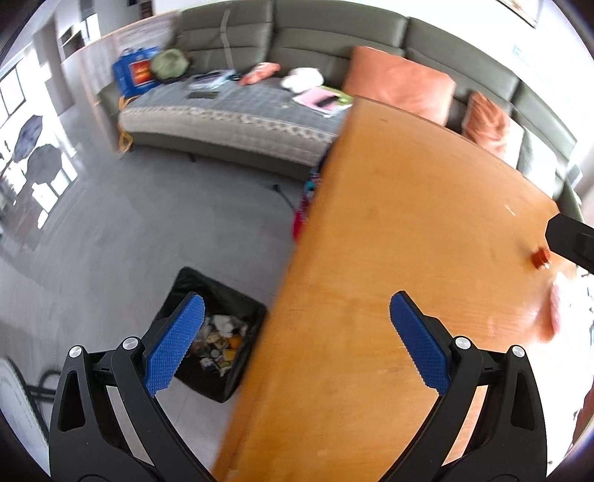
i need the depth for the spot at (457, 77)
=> The z-distance from the camera to the spot at (457, 77) is 78.7 cm.
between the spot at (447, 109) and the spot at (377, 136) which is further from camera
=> Comparing how far the spot at (447, 109) and the spot at (377, 136) are from the camera, the farther is the spot at (447, 109).
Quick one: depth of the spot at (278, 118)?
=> The distance from the camera to the spot at (278, 118) is 81.5 cm.
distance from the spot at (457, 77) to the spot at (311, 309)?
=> The spot at (311, 309) lies at a distance from the spot at (457, 77) of about 139.8 cm.
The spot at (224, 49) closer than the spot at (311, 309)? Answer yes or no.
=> no
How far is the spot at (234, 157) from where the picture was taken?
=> From where the picture was taken, the spot at (234, 157) is about 102.5 cm away.
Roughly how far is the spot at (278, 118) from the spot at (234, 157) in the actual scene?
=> From the spot at (278, 118) to the spot at (234, 157) it is 32.2 cm.
